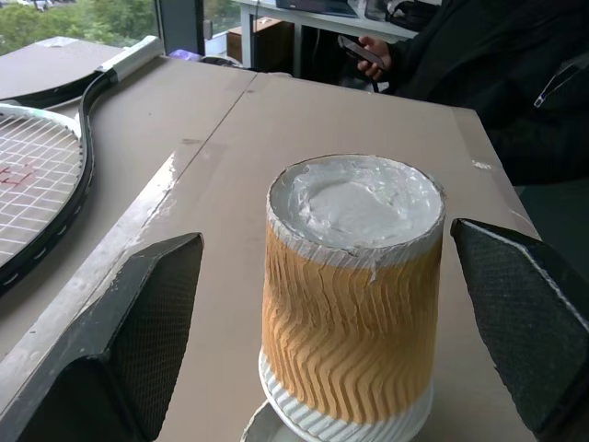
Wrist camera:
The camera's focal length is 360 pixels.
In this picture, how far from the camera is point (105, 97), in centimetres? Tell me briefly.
Looks like 49.6cm.
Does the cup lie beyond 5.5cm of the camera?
yes
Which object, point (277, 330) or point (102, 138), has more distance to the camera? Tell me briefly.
Point (102, 138), I'd say.
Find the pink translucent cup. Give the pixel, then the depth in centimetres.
There isn't a pink translucent cup in this view.
